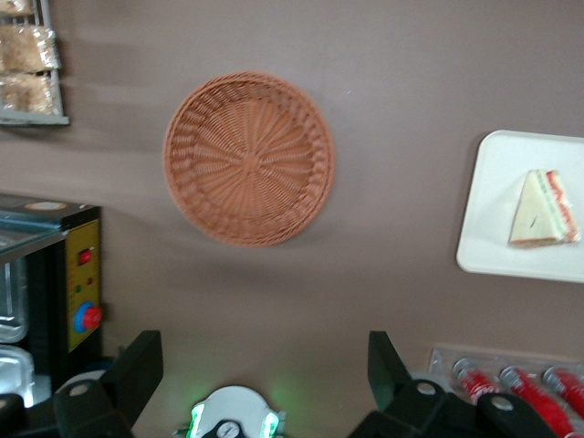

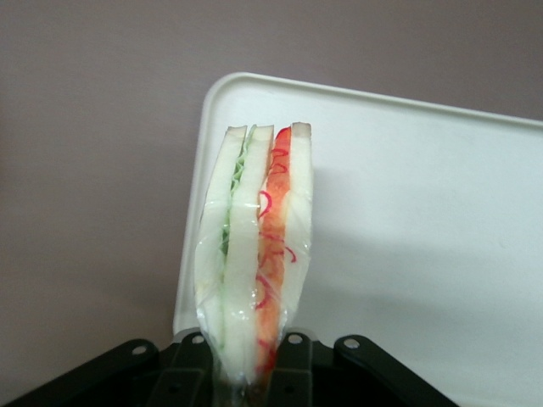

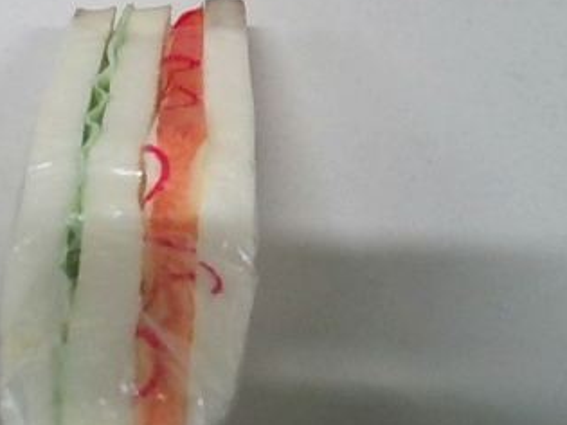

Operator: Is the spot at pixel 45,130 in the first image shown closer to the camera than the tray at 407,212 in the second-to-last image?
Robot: Nope.
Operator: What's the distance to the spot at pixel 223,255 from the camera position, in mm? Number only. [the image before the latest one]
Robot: 143
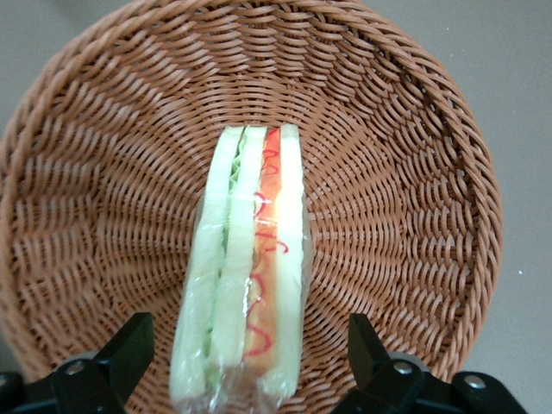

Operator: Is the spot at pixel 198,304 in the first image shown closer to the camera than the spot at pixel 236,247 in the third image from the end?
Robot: Nope.
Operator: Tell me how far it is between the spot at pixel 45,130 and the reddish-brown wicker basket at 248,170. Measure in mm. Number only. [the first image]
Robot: 386
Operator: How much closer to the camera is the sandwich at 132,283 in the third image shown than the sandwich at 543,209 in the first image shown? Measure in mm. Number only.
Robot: 470
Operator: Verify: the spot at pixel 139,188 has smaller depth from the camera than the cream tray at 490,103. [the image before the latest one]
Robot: Yep.
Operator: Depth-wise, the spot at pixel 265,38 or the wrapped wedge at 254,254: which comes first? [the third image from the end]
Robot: wrapped wedge at 254,254
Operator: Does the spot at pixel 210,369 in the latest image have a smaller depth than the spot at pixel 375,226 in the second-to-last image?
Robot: Yep.
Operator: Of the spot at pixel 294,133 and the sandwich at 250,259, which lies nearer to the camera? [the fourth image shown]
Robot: sandwich at 250,259
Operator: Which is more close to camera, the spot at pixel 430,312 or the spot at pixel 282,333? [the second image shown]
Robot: spot at pixel 282,333
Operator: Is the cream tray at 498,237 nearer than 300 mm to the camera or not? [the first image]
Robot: Nope.
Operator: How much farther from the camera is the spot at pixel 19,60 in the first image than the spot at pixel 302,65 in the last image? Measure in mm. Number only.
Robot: 364
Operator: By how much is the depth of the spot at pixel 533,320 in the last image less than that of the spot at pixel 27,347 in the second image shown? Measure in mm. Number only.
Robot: 65
